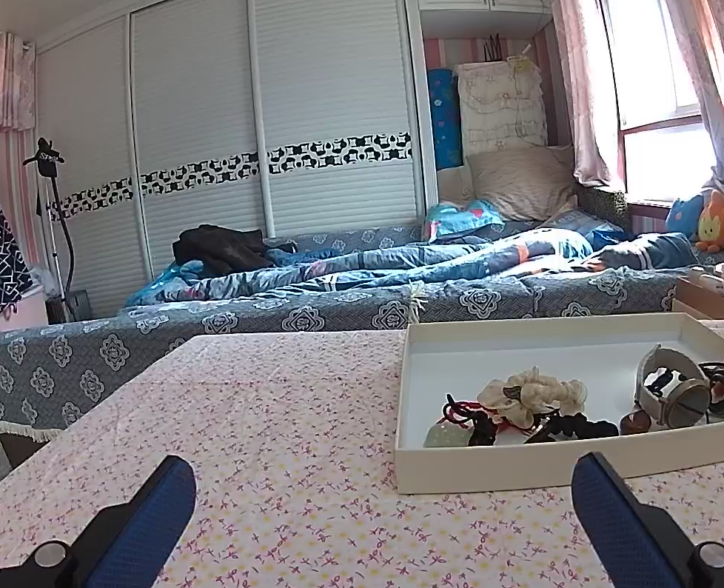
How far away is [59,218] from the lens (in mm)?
2769

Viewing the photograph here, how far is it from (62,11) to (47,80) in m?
0.582

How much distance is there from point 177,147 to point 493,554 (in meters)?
3.149

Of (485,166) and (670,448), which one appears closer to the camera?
(670,448)

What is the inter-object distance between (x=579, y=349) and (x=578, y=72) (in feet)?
7.009

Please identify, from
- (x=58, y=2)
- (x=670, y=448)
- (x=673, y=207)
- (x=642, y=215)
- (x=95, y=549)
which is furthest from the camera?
(x=58, y=2)

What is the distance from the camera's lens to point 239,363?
0.516 metres

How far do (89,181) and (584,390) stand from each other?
11.487 ft

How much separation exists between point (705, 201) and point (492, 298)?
1.113 metres

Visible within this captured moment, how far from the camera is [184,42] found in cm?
264.1

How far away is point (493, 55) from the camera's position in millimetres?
2823

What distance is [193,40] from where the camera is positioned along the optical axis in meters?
2.638

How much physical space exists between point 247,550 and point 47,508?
0.571 ft

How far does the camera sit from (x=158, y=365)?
53.4 cm

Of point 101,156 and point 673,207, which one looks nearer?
point 673,207

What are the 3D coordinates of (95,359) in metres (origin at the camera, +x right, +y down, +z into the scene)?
(-0.625, 0.140, 0.931)

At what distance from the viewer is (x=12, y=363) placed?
37.66 inches

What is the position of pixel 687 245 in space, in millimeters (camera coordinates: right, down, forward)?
(921, -159, 1061)

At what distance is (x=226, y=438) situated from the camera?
0.351m

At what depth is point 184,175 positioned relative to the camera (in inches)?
112.87

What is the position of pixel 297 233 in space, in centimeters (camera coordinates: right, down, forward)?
(-41.1, -38.5, 287.7)

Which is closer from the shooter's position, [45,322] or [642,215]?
[642,215]

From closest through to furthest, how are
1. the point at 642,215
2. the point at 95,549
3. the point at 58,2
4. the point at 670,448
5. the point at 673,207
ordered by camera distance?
the point at 95,549 < the point at 670,448 < the point at 673,207 < the point at 642,215 < the point at 58,2
